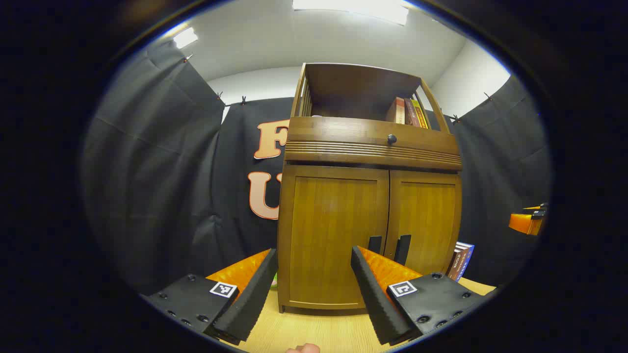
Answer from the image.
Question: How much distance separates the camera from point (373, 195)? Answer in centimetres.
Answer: 38.8 centimetres

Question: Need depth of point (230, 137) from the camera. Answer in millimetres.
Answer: 1069 millimetres

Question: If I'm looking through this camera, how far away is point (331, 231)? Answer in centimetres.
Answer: 38.3 centimetres

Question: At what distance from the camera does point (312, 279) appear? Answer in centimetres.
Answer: 36.2 centimetres

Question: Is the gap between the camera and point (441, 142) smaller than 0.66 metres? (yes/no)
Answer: Yes

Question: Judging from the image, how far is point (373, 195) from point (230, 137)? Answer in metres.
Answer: 1.138 metres

